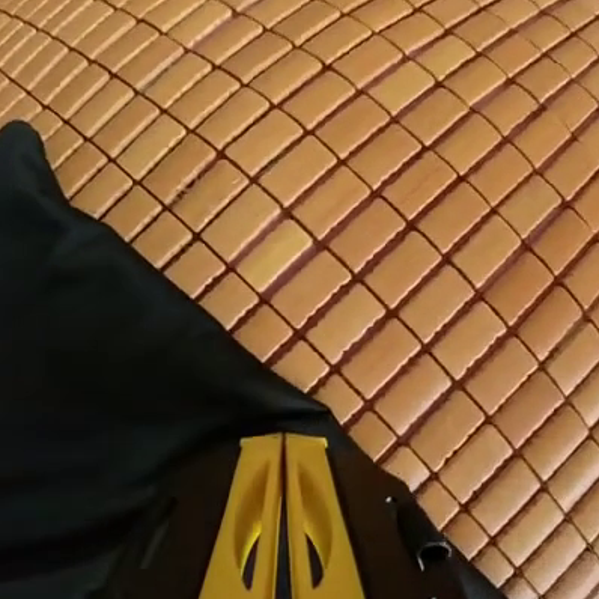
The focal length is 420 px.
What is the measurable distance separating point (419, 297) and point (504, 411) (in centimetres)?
6.8

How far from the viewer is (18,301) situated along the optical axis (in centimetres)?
18.8

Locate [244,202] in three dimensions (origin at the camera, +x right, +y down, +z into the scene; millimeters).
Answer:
(-26, -48, 209)

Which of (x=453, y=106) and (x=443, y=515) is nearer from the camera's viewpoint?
(x=443, y=515)

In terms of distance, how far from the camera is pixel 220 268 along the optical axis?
20.2 centimetres

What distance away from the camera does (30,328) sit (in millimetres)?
185

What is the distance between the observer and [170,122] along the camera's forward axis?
0.720ft

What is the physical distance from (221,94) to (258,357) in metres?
0.143

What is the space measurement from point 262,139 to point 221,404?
0.437 ft

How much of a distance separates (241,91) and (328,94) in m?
0.045

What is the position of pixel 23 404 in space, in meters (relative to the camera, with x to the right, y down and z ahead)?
(-0.136, 0.043, 0.178)

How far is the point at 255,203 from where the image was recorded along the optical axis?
0.685 feet

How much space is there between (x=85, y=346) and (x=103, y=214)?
0.071m

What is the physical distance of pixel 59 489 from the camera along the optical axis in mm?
170

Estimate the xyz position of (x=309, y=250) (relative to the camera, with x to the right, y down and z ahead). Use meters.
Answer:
(0.005, -0.023, 0.204)

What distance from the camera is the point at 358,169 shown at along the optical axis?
0.212 meters

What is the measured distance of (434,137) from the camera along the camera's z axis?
21.5cm

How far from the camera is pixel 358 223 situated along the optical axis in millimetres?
206
